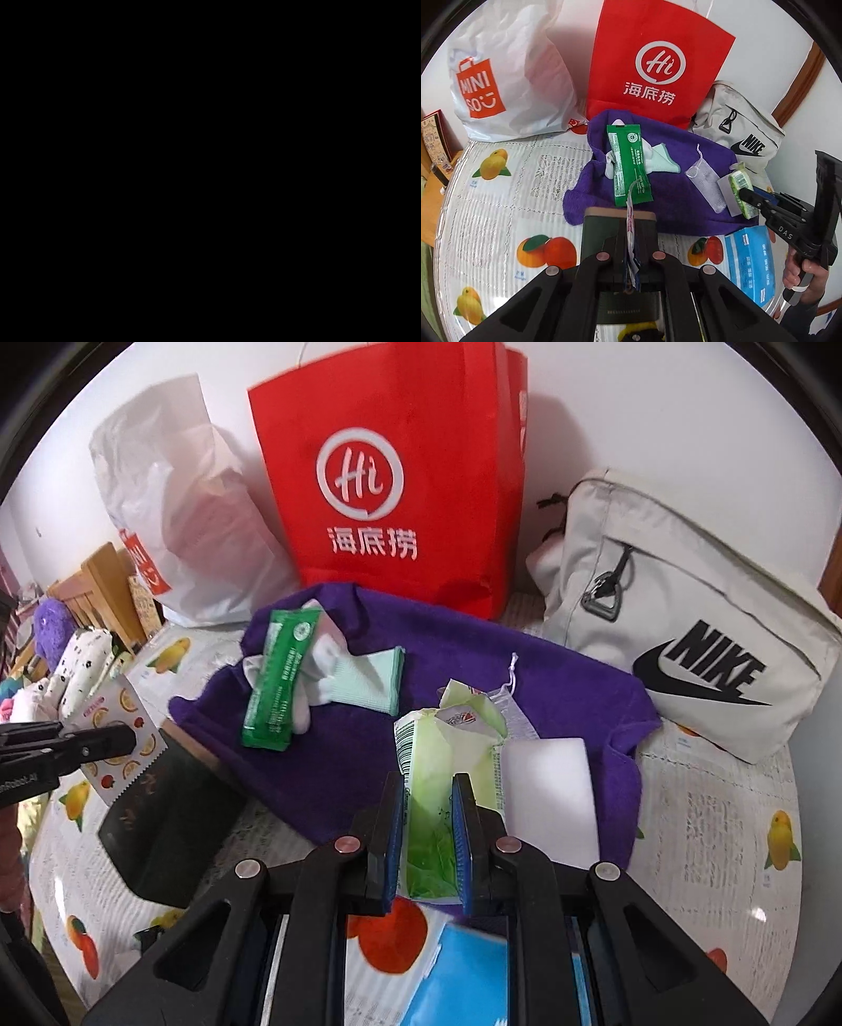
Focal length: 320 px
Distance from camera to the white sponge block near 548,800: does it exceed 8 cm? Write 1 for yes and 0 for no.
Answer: 1
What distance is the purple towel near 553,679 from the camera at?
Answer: approximately 25.3 cm
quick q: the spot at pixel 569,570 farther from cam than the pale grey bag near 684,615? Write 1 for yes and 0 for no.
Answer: 1
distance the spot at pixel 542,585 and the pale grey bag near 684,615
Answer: approximately 13.6 cm
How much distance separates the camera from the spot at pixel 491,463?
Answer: approximately 17.8 cm
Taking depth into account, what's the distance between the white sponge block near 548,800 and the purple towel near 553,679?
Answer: approximately 12.2 cm
